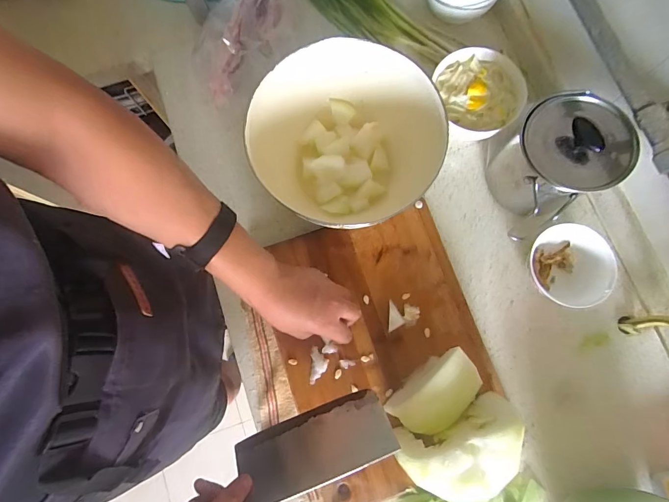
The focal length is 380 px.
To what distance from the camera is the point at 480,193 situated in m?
0.595

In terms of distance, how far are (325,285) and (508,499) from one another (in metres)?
0.377

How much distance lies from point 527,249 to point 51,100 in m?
0.582

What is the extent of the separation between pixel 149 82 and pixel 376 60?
47.9 cm

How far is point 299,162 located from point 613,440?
23.73 inches

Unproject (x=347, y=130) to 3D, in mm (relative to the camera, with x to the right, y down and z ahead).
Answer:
(20, -194, 607)

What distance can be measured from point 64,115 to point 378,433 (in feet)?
1.404

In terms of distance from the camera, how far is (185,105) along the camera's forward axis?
0.633m

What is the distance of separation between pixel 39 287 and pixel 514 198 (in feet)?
1.858

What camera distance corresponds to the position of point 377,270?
0.553 meters

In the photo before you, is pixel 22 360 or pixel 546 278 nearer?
pixel 22 360

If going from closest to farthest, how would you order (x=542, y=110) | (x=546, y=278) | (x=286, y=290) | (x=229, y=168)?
(x=286, y=290) < (x=542, y=110) < (x=546, y=278) < (x=229, y=168)

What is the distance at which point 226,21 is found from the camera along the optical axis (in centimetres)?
58.9

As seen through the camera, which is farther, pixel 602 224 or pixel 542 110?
pixel 602 224

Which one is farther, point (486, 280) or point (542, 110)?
point (486, 280)

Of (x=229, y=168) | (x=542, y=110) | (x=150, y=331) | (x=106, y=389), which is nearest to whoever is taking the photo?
(x=106, y=389)

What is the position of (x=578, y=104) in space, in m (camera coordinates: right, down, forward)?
(0.314, -0.188, 0.483)

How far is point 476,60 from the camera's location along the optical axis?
0.571 meters

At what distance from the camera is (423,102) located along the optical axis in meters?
0.515

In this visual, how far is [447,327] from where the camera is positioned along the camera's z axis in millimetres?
536

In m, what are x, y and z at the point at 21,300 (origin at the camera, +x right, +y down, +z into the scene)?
(-0.181, 0.029, 0.218)

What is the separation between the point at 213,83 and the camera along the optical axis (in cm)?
58.9

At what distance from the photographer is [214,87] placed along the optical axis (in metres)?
0.601
